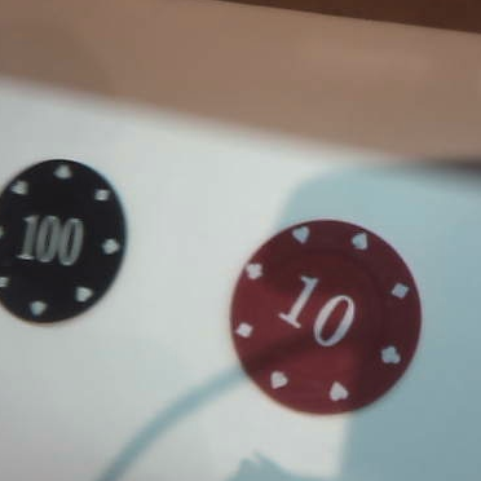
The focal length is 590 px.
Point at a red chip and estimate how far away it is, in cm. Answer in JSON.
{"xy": [327, 301], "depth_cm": 11.7}
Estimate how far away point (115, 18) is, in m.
0.140
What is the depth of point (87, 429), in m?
0.132
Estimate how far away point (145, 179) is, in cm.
13.3
